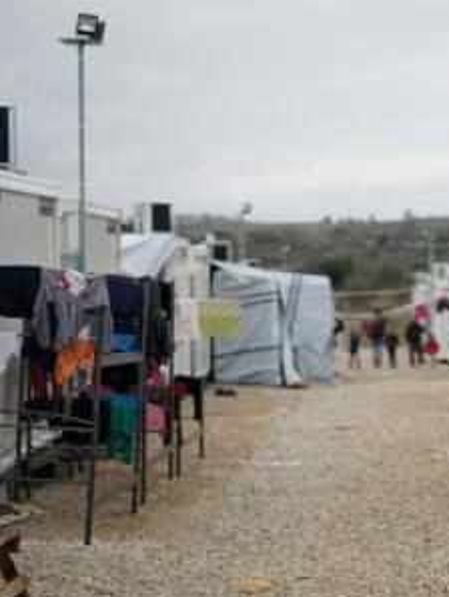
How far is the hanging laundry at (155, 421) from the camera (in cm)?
1263.3
